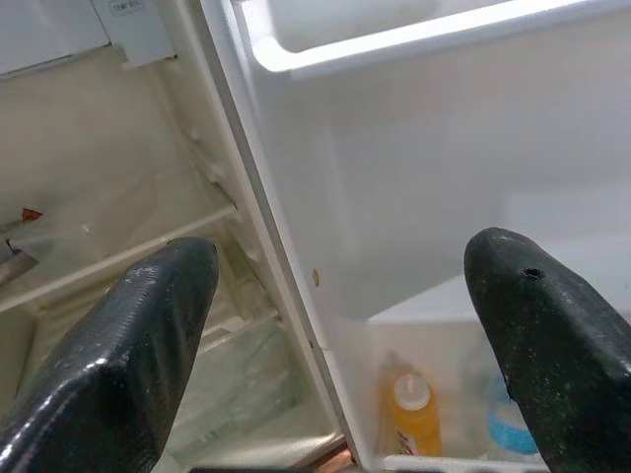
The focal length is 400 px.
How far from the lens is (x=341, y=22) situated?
244 millimetres

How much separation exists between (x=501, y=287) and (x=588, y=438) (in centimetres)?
2.9

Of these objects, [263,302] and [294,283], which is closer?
[294,283]

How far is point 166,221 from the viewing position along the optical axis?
1.620 feet

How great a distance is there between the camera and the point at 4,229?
53.0 cm

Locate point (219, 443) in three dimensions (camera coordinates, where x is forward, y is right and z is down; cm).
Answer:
(62.4, -15.5, 33.1)

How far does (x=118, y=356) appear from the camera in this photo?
0.06 m

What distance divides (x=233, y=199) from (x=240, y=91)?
10.39 inches

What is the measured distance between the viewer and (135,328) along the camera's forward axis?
2.39 inches

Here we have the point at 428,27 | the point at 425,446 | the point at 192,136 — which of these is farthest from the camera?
the point at 192,136

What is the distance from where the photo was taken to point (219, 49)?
0.671 ft

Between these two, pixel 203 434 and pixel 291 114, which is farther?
pixel 203 434

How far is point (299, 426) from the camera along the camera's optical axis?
630 mm

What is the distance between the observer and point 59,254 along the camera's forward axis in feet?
1.41

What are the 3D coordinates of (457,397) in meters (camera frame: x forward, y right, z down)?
(0.428, 0.152, 0.177)

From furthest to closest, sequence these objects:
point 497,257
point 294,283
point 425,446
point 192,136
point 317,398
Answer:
point 317,398 → point 192,136 → point 425,446 → point 294,283 → point 497,257

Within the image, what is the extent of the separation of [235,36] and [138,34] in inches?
8.71

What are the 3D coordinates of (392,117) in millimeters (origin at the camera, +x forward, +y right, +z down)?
(274, 52, -81)

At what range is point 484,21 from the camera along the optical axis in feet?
0.59

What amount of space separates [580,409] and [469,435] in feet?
1.44

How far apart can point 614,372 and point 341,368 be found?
0.31 meters

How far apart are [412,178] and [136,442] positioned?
273mm
